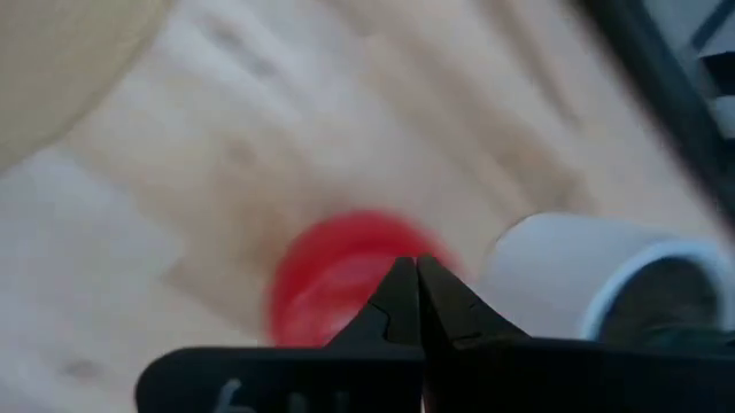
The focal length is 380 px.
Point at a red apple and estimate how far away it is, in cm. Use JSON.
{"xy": [339, 275], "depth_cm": 18.3}
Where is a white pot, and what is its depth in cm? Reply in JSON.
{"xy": [586, 275], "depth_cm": 15.5}
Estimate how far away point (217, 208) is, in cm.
16.8
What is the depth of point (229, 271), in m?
0.174
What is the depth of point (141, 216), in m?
0.160
